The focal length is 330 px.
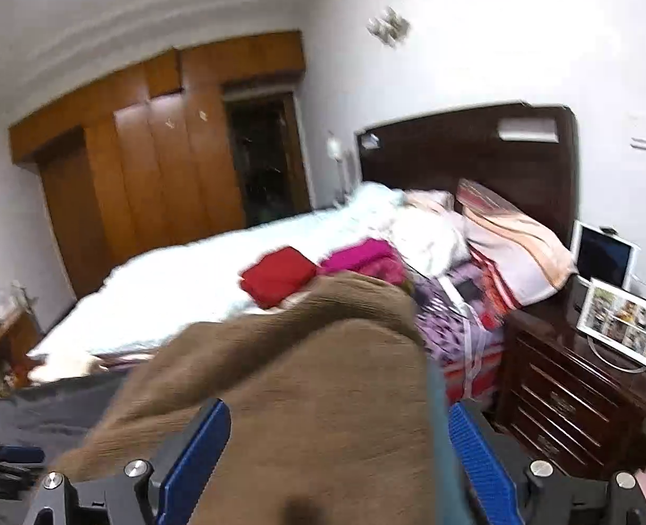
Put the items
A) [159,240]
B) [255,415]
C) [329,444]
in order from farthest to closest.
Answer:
[159,240]
[255,415]
[329,444]

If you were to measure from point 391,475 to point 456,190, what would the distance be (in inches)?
59.28

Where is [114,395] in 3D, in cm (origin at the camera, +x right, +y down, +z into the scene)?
(-36.5, 21.0, 43.9)

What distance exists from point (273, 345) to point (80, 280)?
4420 millimetres

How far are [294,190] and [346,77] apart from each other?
198.4 centimetres

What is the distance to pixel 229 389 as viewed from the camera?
191 mm

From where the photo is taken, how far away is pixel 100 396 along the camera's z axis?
1.443ft

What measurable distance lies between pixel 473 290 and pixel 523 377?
13.04 inches

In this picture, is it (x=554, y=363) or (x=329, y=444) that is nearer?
(x=329, y=444)

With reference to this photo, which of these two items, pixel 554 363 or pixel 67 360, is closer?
pixel 554 363

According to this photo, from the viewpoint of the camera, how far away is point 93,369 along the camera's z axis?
2.614 ft

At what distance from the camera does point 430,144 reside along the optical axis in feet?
5.041

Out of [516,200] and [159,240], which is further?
[159,240]

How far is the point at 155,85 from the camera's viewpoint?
2.699 meters

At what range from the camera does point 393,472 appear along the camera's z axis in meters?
0.121

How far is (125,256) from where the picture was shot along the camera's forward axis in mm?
3046

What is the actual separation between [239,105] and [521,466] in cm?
423.4

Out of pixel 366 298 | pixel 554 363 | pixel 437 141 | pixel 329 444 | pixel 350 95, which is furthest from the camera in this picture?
pixel 350 95

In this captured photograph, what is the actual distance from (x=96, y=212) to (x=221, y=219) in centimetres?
171.6

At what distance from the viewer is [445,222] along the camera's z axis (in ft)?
4.146

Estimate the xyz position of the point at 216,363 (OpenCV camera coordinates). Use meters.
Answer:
(-0.071, 0.064, 0.198)

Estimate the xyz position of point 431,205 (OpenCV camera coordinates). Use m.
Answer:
(0.498, -0.275, 1.443)

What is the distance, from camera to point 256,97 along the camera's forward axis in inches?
142.19
